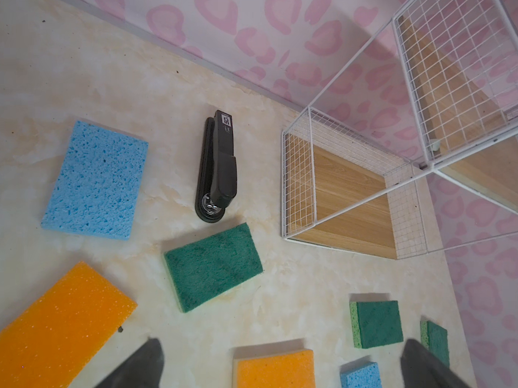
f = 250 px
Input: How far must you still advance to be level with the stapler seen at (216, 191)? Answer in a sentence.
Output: In the gripper's forward direction, the gap from the tips to the stapler seen at (216, 191) measures 22.2 cm.
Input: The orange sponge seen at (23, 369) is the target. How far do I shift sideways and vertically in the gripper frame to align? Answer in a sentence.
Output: Aligning the claw with the orange sponge seen at (23, 369) in gripper coordinates takes 20.8 cm left and 11.3 cm down.
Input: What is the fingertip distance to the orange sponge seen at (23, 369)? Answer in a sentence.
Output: Right now, the orange sponge seen at (23, 369) is 24.7 cm from the gripper tips.
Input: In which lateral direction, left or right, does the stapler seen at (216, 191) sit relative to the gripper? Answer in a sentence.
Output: Relative to my fingers, the stapler seen at (216, 191) is on my left.
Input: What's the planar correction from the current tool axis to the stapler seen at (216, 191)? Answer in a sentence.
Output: In the gripper's frame, pointing the fingers straight at the stapler seen at (216, 191) calls for a shift of 7.4 cm left and 2.9 cm down.
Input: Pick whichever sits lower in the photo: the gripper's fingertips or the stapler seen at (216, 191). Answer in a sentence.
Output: In the photo, the gripper's fingertips appear lower than the stapler seen at (216, 191).
